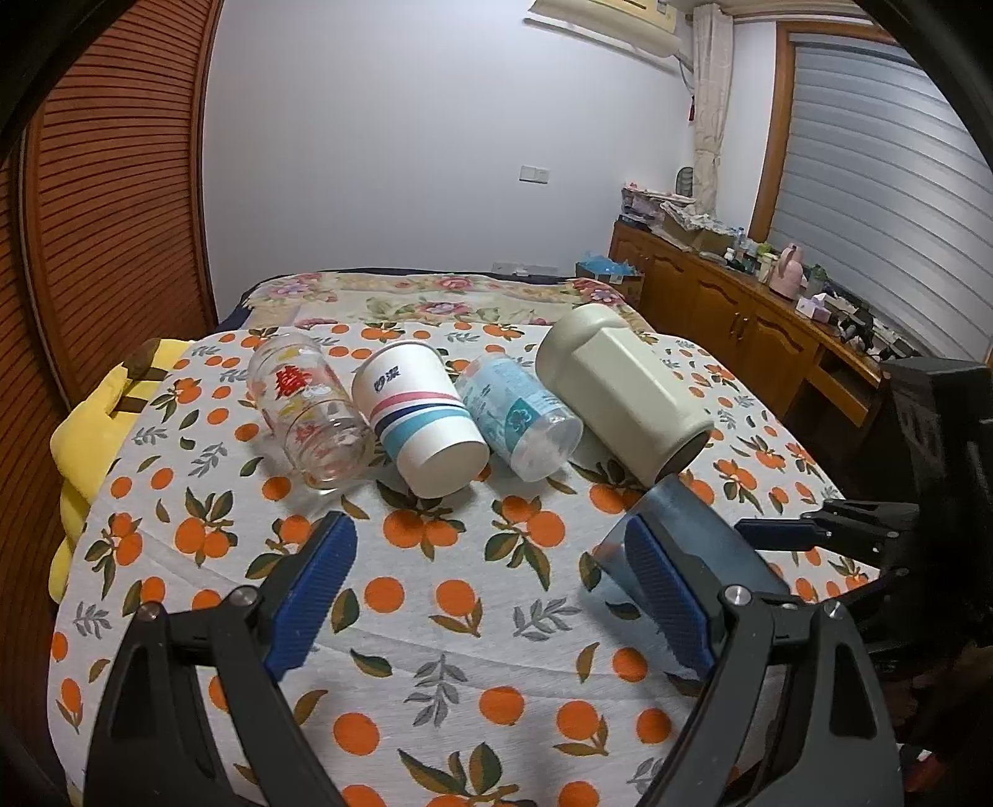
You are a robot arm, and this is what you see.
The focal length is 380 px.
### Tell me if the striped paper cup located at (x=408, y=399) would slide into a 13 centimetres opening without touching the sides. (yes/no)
Yes.

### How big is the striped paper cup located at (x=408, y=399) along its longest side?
Around 10.2 centimetres.

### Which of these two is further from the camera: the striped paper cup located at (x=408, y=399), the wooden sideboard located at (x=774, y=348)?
The wooden sideboard.

